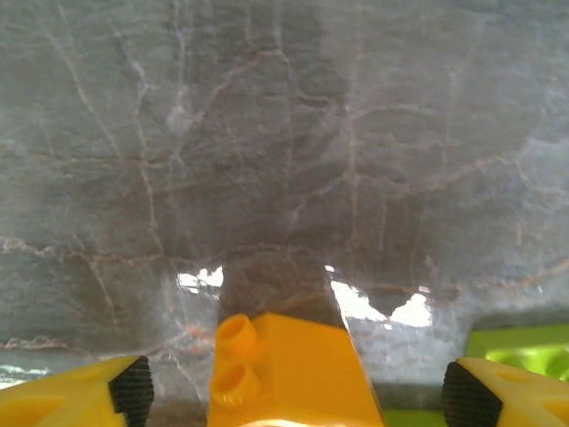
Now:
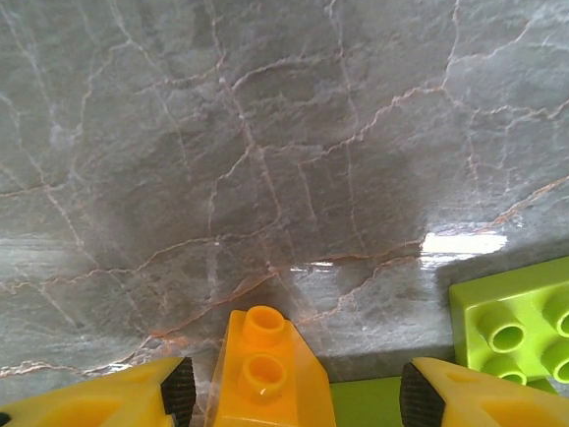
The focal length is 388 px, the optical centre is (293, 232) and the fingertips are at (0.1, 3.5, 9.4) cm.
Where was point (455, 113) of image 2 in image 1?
[520, 185]
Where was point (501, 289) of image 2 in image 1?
[516, 342]
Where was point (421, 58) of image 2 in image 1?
[509, 134]
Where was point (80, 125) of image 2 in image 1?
[202, 112]
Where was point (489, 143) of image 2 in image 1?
[537, 216]
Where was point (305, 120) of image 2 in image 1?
[403, 160]
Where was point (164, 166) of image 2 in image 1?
[266, 170]
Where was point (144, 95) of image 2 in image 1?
[274, 102]
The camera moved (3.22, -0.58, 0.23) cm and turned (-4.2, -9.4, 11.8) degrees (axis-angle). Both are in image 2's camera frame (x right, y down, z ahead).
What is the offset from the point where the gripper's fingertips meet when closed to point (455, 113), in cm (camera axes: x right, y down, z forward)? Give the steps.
Same point in image 1: (520, 185)
Lens distortion: small
With the camera's turn undone = (520, 185) rotated by (4.2, 9.4, -11.8) degrees = (600, 89)
Parallax in x = 600 − 455 = 145 px
Pixels from centre = 600 − 293 = 307 px
Depth = (focal length × move right − pixels from centre × move ahead) ÷ parallax = (388 × 3.22 − 307 × 0.23) ÷ 145 = (1249.36 − 70.61) ÷ 145 = 1178.75 ÷ 145 = 8.1 cm
Right of the camera = (x − centre x) × depth ÷ focal length = (455 − 293) × 8.1 ÷ 388 = 3.4 cm
Down from the camera = (y − centre y) × depth ÷ focal length = (113 − 232) × 8.1 ÷ 388 = -2.5 cm
Offset = (right, down, depth) − fingertips = (3.4, -2.5, 8.1) − (0.1, 3.5, 9.4) = (3.3, -6.0, -1.3) cm
Between the fingers? no
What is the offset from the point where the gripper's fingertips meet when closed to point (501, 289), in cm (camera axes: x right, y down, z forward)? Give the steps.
Same point in image 1: (516, 342)
Lens distortion: small
With the camera's turn undone = (516, 342) rotated by (4.2, 9.4, -11.8) degrees = (624, 264)
Parallax in x = 624 − 501 = 123 px
Pixels from centre = 624 − 293 = 331 px
Depth = (focal length × move right − pixels from centre × move ahead) ÷ parallax = (388 × 3.22 − 331 × 0.23) ÷ 123 = (1249.36 − 76.13) ÷ 123 = 1173.23 ÷ 123 = 9.5 cm
Right of the camera = (x − centre x) × depth ÷ focal length = (501 − 293) × 9.5 ÷ 388 = 5.1 cm
Down from the camera = (y − centre y) × depth ÷ focal length = (289 − 232) × 9.5 ÷ 388 = 1.4 cm
Offset = (right, down, depth) − fingertips = (5.1, 1.4, 9.5) − (0.1, 3.5, 9.4) = (5.0, -2.1, 0.1) cm
Between the fingers? no
